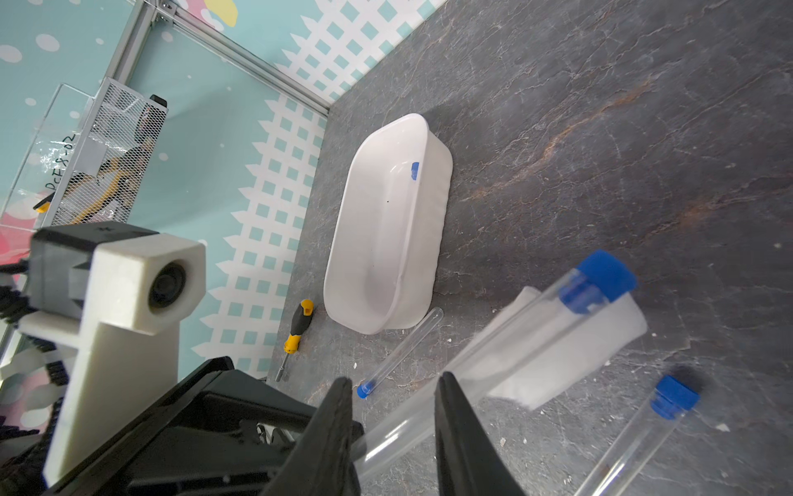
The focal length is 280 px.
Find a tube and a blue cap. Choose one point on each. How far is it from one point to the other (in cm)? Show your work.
Tube: at (433, 317), depth ≈ 31.0 cm
Blue cap: at (675, 398), depth ≈ 15.8 cm
Gap across the image ≈ 11.4 cm
Depth gap = 31.0 − 15.8 = 15.2 cm
Total distance = √(gap across the image² + depth gap²) = √(11.4² + 15.2²) = 19.0 cm
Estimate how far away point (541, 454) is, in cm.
20.6
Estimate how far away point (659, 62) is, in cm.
21.1
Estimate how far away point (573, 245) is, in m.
0.224
